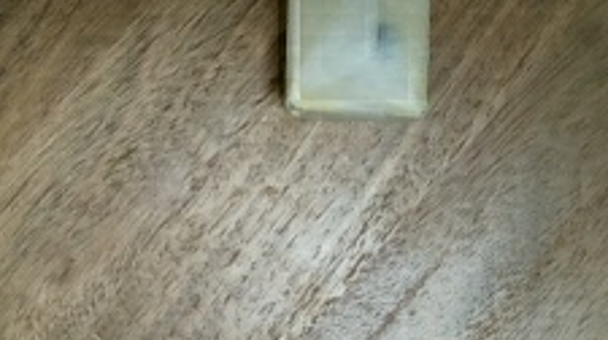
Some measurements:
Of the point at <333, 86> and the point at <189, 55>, the point at <333, 86> is higher.
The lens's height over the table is 21.8 centimeters.
